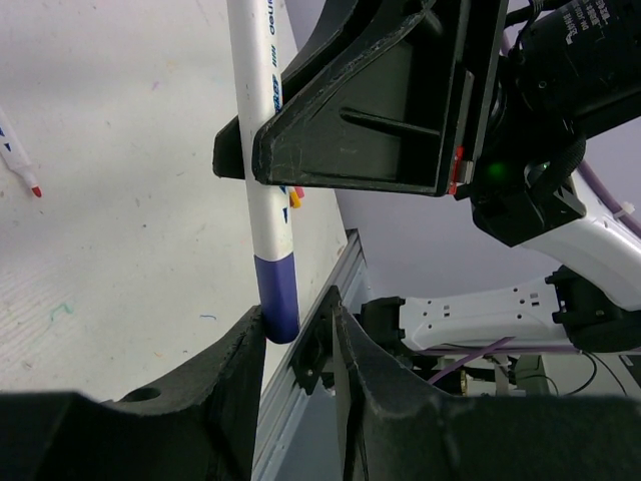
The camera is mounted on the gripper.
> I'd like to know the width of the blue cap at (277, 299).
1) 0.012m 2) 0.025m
1) 0.012m
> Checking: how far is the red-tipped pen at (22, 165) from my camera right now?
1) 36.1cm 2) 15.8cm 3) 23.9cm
3) 23.9cm
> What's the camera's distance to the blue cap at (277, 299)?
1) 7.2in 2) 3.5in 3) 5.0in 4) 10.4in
3) 5.0in
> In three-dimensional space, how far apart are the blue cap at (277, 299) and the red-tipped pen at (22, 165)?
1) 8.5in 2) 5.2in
1) 8.5in
